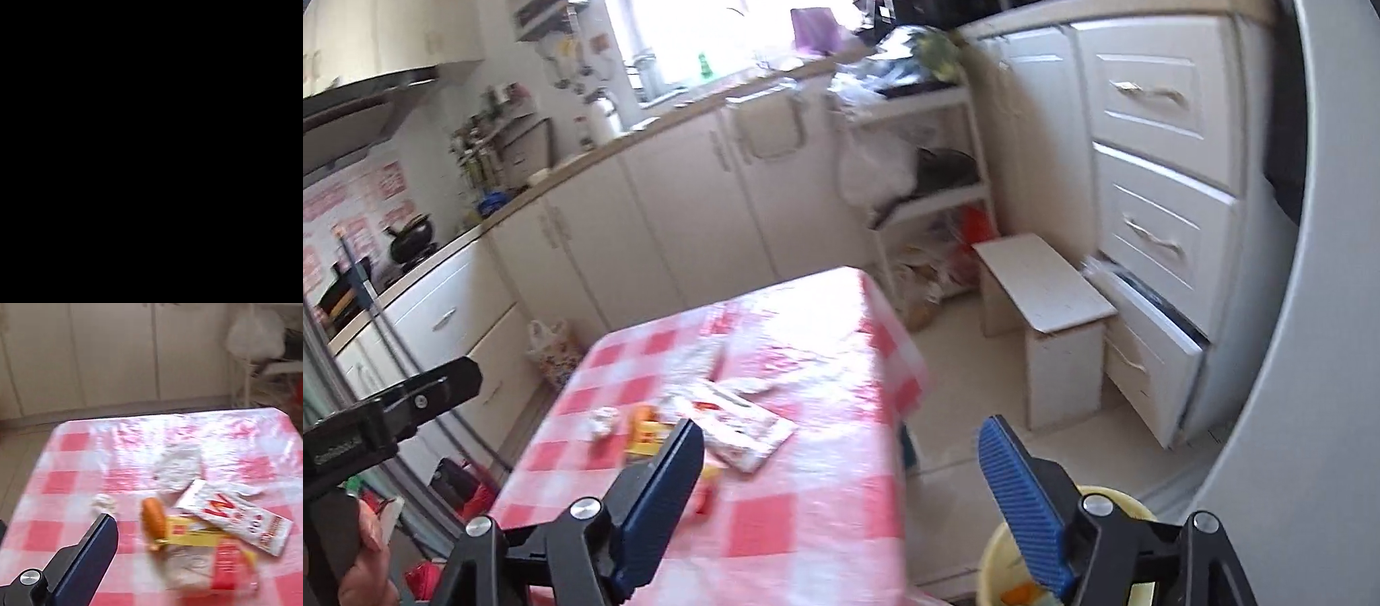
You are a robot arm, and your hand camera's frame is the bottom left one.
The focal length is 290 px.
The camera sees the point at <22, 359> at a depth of 126 centimeters.
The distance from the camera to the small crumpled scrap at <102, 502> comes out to 41 centimeters.
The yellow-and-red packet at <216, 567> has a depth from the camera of 31 centimeters.
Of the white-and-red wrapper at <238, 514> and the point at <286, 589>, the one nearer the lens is the point at <286, 589>.
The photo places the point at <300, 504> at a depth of 38 centimeters.
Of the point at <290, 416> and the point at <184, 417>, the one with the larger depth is the point at <290, 416>.
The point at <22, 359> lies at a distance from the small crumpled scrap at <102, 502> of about 113 centimeters.
